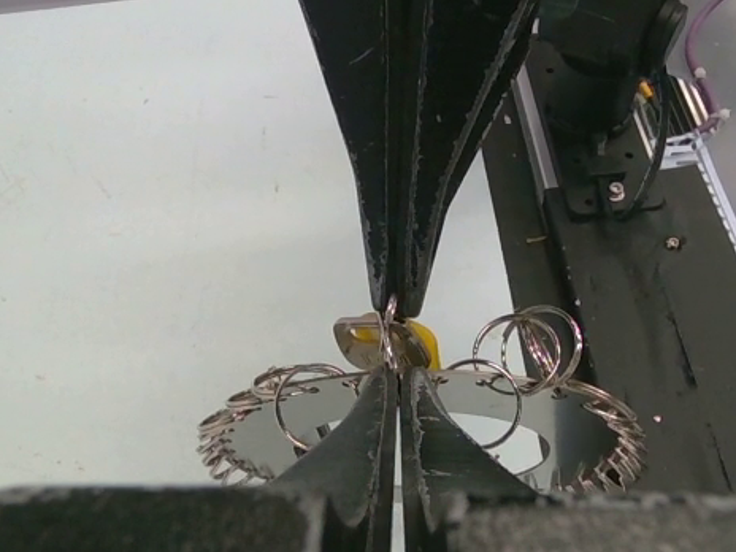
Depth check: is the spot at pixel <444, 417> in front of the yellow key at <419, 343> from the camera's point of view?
yes

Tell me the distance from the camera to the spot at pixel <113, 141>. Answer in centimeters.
55.0 centimetres

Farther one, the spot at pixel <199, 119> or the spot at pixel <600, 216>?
the spot at pixel <199, 119>

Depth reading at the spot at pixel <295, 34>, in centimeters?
60.4 centimetres

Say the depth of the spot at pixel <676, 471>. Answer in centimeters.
34.3 centimetres

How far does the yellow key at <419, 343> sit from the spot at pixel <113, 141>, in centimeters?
45.9 centimetres

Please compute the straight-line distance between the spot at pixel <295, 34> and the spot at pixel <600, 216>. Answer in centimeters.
34.2 centimetres

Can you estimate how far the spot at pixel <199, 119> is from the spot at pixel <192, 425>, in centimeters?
28.1 centimetres

